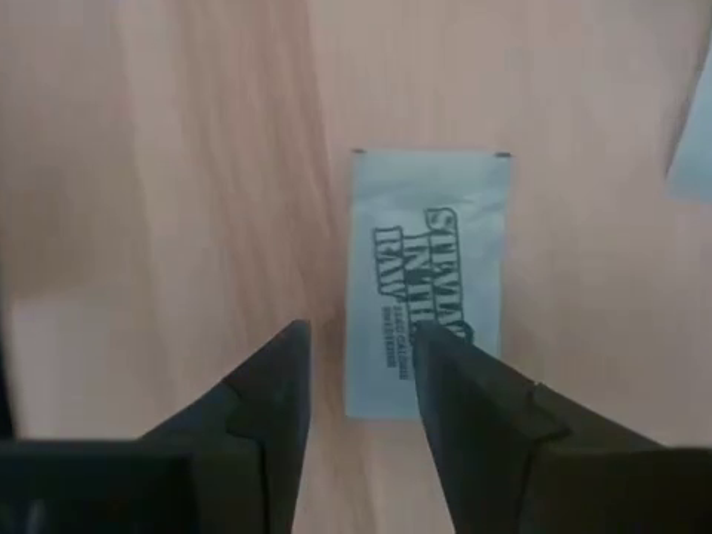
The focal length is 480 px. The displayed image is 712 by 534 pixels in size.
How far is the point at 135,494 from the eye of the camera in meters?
0.03

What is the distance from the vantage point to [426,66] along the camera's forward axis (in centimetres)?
11.0

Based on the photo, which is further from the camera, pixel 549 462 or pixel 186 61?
pixel 186 61

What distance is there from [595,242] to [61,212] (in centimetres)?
12.9

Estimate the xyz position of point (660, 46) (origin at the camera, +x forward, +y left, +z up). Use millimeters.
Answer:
(106, -64, 47)

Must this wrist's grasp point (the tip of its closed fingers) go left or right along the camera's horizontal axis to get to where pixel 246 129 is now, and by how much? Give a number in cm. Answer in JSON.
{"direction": "left", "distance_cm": 2.8}

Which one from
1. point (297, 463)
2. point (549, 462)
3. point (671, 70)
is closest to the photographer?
point (549, 462)

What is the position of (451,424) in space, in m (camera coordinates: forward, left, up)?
(0.087, -0.017, -0.028)

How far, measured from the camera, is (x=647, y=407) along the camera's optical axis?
11.2 cm

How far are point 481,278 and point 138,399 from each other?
9.1 centimetres

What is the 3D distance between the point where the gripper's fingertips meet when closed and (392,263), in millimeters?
20

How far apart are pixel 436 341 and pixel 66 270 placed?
0.313 feet

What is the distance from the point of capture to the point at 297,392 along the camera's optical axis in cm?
7.9

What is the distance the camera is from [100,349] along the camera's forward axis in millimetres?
120

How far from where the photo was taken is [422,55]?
0.11 metres

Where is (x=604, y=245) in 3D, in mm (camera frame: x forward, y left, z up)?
(110, -54, 5)

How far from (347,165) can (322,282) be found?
0.092 ft

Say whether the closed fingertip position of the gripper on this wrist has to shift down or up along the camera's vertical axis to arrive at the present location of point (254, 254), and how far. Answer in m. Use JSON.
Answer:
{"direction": "up", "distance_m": 0.021}

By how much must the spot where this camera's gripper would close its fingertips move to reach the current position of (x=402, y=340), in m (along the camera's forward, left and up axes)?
(0.005, -0.009, 0.001)

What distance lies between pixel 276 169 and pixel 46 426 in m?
0.09

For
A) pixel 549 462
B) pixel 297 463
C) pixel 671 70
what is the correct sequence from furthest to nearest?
pixel 671 70 > pixel 297 463 > pixel 549 462

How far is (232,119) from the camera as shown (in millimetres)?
114

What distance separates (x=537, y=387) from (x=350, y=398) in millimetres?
51

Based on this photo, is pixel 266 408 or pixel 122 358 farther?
pixel 122 358

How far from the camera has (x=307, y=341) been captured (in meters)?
0.10

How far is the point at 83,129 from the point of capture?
11.7cm
